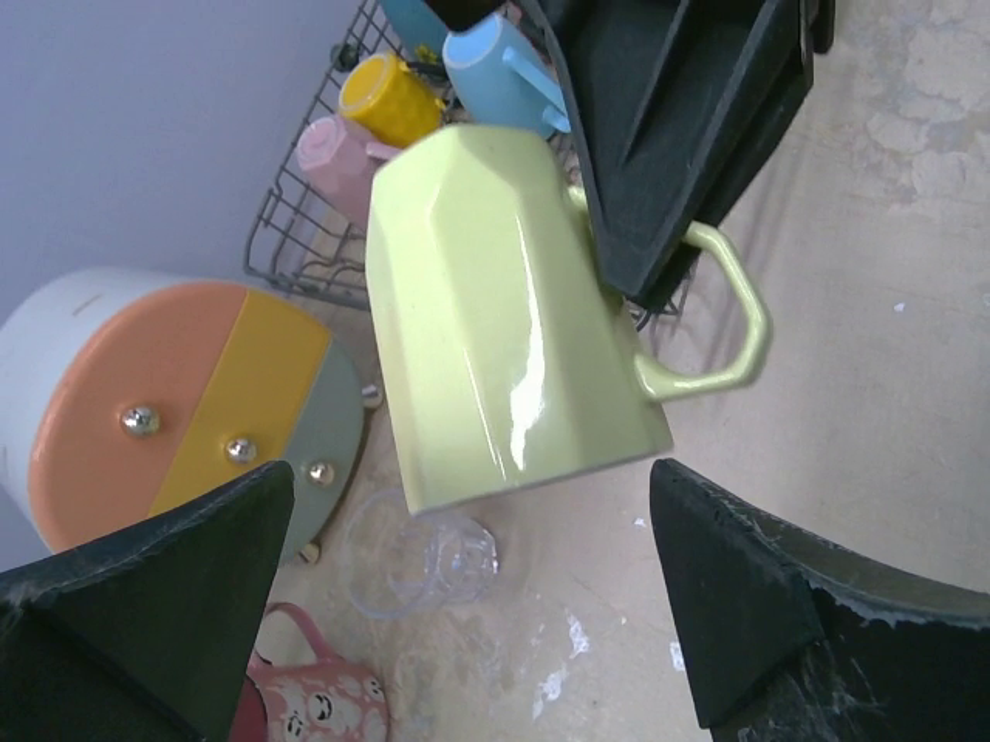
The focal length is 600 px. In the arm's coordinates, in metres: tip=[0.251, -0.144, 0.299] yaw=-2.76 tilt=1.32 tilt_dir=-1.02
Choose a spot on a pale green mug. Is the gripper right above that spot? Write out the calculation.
Pale green mug: at (523, 382)
Where the gripper would land: (474, 479)
Gap right in the image ≈ 0.015 m
Gap up in the image ≈ 0.023 m
Image right, in the arm's axes = (cos(yaw), sin(yaw)) = (cos(-2.76), sin(-2.76)) = (-0.928, -0.372)
Image up, in the arm's axes = (-sin(yaw), cos(yaw)) = (0.372, -0.928)
Move = gap right × image right + gap up × image up = 0.015 × (-0.928, -0.372) + 0.023 × (0.372, -0.928) = (-0.005, -0.027) m
Goal = tip + move = (0.251, -0.144) + (-0.005, -0.027) = (0.246, -0.171) m
Distance to move = √((-0.005)² + (-0.027)²) = 0.027 m
Lined up (within 0.02 m)? 0.027 ≥ 0.02, so no
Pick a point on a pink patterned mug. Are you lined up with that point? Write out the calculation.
Pink patterned mug: at (328, 699)
Where the gripper would land: (474, 479)
Gap right in the image ≈ -0.270 m
Gap up in the image ≈ -0.067 m
Image right, in the arm's axes = (cos(yaw), sin(yaw)) = (cos(-2.76), sin(-2.76)) = (-0.928, -0.372)
Image up, in the arm's axes = (-sin(yaw), cos(yaw)) = (0.372, -0.928)
Move = gap right × image right + gap up × image up = -0.270 × (-0.928, -0.372) + (-0.067) × (0.372, -0.928) = (0.226, 0.163) m
Goal = tip + move = (0.251, -0.144) + (0.226, 0.163) = (0.477, 0.019) m
Distance to move = √(0.226² + 0.163²) = 0.279 m
Lined up (within 0.02 m)? 0.279 ≥ 0.02, so no
